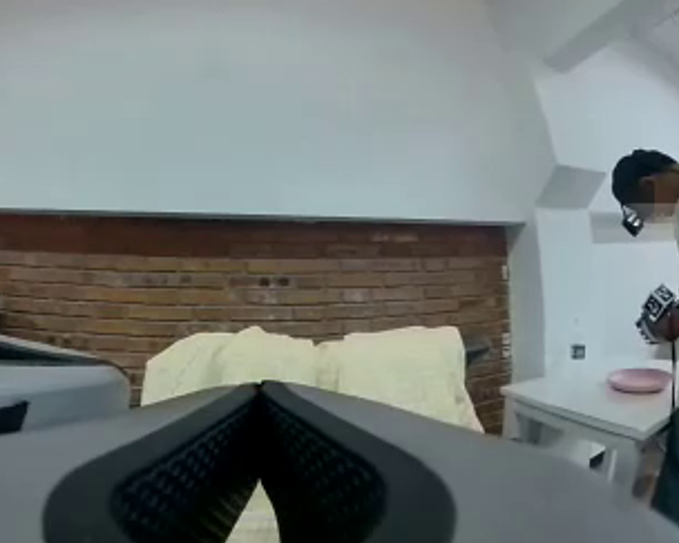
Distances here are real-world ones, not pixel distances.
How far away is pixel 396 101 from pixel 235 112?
655 millimetres

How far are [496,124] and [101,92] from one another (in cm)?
168.2

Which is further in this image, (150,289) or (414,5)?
(414,5)

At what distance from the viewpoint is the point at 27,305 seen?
3.024 feet

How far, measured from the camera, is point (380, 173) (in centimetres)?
124.1

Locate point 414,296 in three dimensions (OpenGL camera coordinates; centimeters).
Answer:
(30.9, -10.3, -142.3)

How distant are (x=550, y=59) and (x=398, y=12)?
2.433 ft

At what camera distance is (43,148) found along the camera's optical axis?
83.0cm

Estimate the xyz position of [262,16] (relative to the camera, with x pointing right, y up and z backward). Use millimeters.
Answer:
(-273, 1030, -1109)

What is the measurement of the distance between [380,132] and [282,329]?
836mm

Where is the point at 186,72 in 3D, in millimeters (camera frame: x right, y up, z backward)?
(-537, 724, -1006)

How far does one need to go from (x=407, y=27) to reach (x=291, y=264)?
3.951 ft

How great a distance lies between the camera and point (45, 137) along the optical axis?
83.1 centimetres

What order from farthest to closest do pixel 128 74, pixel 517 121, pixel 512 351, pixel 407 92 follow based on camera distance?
1. pixel 512 351
2. pixel 517 121
3. pixel 407 92
4. pixel 128 74

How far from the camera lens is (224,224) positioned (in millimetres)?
1173

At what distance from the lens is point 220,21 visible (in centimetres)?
105.0

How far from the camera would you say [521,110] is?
4.563 ft

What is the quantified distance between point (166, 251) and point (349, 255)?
0.696m

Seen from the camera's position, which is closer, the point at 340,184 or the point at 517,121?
the point at 340,184

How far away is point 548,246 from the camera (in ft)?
4.725

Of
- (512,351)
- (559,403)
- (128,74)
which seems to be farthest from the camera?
(512,351)

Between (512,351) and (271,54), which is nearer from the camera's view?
(271,54)

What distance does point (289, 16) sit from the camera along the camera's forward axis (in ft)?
3.766
